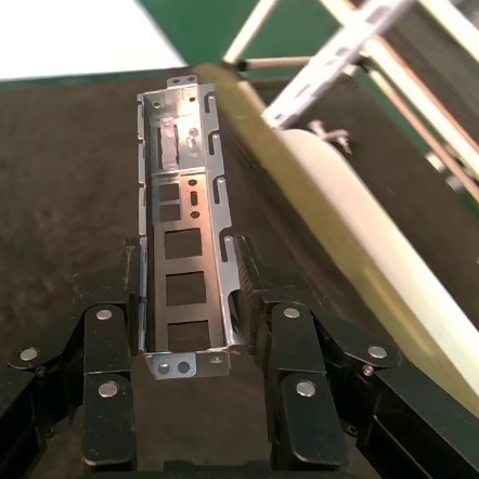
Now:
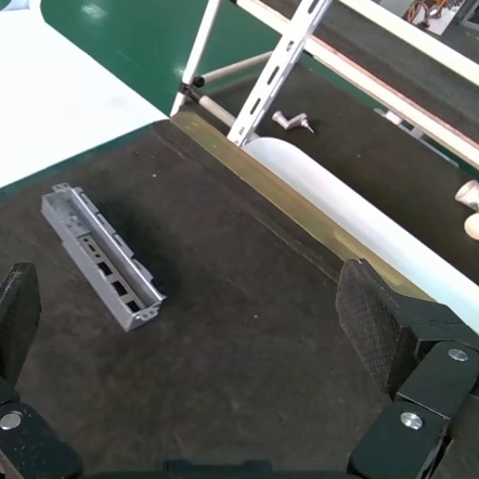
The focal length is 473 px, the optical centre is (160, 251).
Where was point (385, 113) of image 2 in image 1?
[427, 154]
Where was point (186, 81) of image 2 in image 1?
[229, 60]
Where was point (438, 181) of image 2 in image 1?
[465, 239]
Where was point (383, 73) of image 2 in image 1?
[450, 102]
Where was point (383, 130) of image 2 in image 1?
[421, 171]
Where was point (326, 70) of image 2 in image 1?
[379, 92]
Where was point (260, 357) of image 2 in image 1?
[226, 414]
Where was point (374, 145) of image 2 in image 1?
[409, 184]
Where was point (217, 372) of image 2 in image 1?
[157, 424]
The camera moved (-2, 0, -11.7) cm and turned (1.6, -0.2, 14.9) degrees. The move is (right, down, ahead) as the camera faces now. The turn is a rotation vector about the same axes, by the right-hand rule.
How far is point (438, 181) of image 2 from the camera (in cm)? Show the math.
Match in image 1: (465, 239)
Lens distortion: small
With the camera's turn undone = (465, 239) rotated by (-1.6, 0.2, -14.9) degrees = (455, 174)
Shift in x = 455 - 438 = 17 px
Pixels from centre = 455 - 160 = 295 px
Depth = (focal length * move right - pixels from centre * move ahead) / shift = (473 * (-2) - 295 * (-11.7)) / 17 = (-946 - (-3451.5)) / 17 = 2505.5 / 17 = 147.4 cm
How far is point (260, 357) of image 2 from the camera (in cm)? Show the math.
Match in image 1: (226, 414)
Lens distortion: small
With the camera's turn undone = (226, 414) rotated by (-1.6, 0.2, -14.9) degrees = (270, 406)
Shift in y = 406 - 357 = 49 px
Pixels from centre = 406 - 251 = 155 px
Depth = (focal length * move down - pixels from centre * move ahead) / shift = (473 * 0 - 155 * (-11.7)) / 49 = (0 - (-1813.5)) / 49 = 1813.5 / 49 = 37.0 cm
